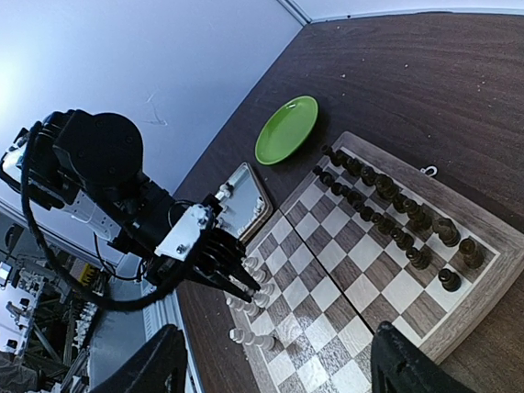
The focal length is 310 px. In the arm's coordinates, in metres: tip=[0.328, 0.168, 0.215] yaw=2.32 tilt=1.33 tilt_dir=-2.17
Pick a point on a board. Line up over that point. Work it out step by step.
Board: at (343, 277)
Where the gripper would land: (440, 375)
Gap right in the image ≈ -0.066 m
Gap up in the image ≈ 0.119 m
Image right, in the arm's axes = (cos(yaw), sin(yaw)) = (cos(2.32), sin(2.32)) = (-0.681, 0.732)
Image up, in the arm's axes = (-sin(yaw), cos(yaw)) = (-0.732, -0.681)
Move = gap right × image right + gap up × image up = -0.066 × (-0.681, 0.732) + 0.119 × (-0.732, -0.681) = (-0.042, -0.129) m
Goal = tip + move = (0.328, 0.168) + (-0.042, -0.129) = (0.286, 0.039) m
Length of the move = √((-0.042)² + (-0.129)²) = 0.136 m
Already lined up (within 0.02 m)? 0.136 ≥ 0.02, so no
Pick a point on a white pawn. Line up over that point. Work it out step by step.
White pawn: at (251, 309)
Where the gripper would land: (440, 375)
Gap right in the image ≈ -0.195 m
Gap up in the image ≈ 0.122 m
Image right, in the arm's axes = (cos(yaw), sin(yaw)) = (cos(2.32), sin(2.32)) = (-0.681, 0.732)
Image up, in the arm's axes = (-sin(yaw), cos(yaw)) = (-0.732, -0.681)
Move = gap right × image right + gap up × image up = -0.195 × (-0.681, 0.732) + 0.122 × (-0.732, -0.681) = (0.043, -0.226) m
Goal = tip + move = (0.328, 0.168) + (0.043, -0.226) = (0.371, -0.058) m
Length of the move = √(0.043² + (-0.226)²) = 0.230 m
Already lined up (within 0.02 m)? 0.230 ≥ 0.02, so no
